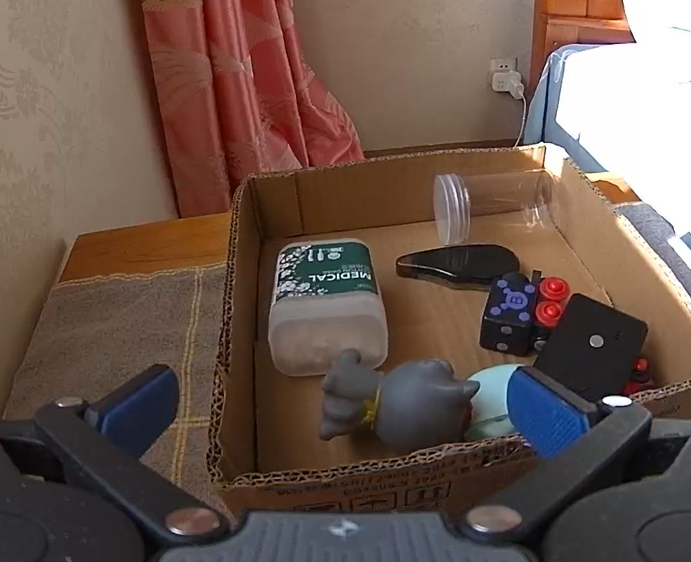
far object the surface at <595, 231> vs the surface at <322, 42> = The surface at <322, 42>
deeper of the surface at <297, 97> and the surface at <5, 113> = The surface at <297, 97>
lens-to-surface at <491, 404> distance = 24.8 cm
the surface at <533, 42> depth estimate = 124.2 cm
camera-to-surface at <511, 70> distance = 137.8 cm
estimated 3D distance, the surface at <297, 97> to the surface at <511, 70> = 72.0 cm
Euclidean the surface at <322, 42>–the surface at <533, 42> = 58.7 cm
